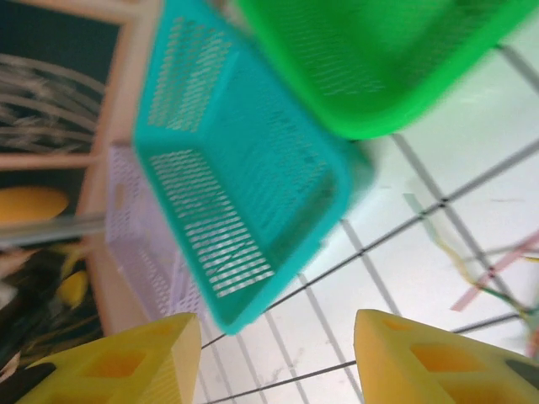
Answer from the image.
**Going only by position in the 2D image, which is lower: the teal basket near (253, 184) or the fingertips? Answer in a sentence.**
In the 2D image, the fingertips appear lower than the teal basket near (253, 184).

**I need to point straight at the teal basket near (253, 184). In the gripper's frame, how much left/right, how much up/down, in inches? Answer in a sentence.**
The gripper should go 1.0 inches left and 4.3 inches down.

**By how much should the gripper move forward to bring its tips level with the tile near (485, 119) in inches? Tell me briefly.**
The tile near (485, 119): 7.4 inches.

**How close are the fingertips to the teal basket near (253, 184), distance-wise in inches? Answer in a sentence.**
It's 15.0 inches.

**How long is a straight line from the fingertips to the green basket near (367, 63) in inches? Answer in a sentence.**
The gap is 11.1 inches.

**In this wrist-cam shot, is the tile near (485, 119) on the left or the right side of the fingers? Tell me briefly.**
Right, I think.

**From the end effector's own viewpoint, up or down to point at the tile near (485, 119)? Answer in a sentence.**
The gripper should go up.

